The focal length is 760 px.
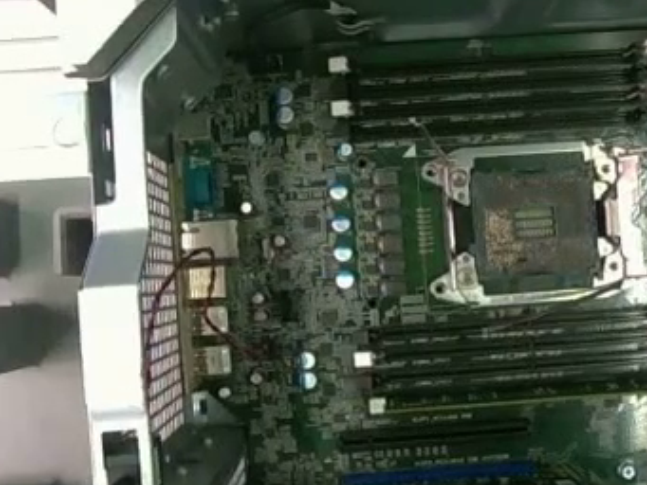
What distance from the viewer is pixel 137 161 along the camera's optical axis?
22.5cm

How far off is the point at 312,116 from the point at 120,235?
0.161 metres

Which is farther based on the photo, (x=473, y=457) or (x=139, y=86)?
(x=473, y=457)

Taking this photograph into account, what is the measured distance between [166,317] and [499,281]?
0.156 meters

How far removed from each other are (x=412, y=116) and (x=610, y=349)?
0.478 feet

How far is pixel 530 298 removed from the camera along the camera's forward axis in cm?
35.5

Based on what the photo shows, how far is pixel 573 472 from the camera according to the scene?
1.134 ft

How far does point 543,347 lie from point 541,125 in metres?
0.106

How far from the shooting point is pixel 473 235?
35.5 centimetres

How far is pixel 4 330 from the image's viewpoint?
338mm

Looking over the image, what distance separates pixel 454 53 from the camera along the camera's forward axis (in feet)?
1.186

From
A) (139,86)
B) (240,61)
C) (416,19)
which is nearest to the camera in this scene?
(139,86)

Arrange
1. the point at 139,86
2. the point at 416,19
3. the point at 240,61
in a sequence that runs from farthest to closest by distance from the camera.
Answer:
1. the point at 240,61
2. the point at 416,19
3. the point at 139,86

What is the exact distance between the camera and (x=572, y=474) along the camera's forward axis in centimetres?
34.1

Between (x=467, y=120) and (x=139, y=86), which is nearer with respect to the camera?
(x=139, y=86)

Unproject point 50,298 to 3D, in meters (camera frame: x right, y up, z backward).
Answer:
(-0.133, -0.027, -0.371)

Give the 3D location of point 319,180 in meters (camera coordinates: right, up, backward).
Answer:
(-0.002, 0.029, -0.361)

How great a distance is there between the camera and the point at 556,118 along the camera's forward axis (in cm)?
35.7

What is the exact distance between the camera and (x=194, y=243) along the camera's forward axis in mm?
332

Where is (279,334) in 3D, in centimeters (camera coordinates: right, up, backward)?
(-2.0, -4.4, -35.8)

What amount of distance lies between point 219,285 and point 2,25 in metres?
0.180

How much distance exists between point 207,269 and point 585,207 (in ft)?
0.587

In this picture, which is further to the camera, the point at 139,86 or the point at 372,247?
the point at 372,247
